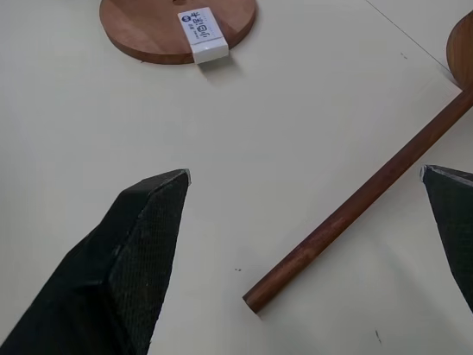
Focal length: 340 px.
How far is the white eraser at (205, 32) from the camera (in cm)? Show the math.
Physical span ≈ 2.7 cm
Endpoints: (188, 39), (219, 28)
Span in the image = √((219 - 188)² + (39 - 28)²) = 33 px
Depth = focal length × physical span / span in the image = 340 × 2.7 / 33 = 27.8 cm
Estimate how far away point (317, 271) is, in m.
0.197
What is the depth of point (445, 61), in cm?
30.6
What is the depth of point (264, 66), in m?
0.290
